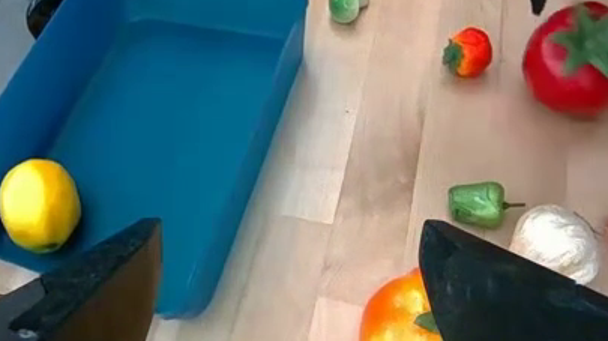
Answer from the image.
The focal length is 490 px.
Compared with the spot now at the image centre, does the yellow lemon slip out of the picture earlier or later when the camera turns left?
later

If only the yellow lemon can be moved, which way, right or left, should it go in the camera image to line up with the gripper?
right

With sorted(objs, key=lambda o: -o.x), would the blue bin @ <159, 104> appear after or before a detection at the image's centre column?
after

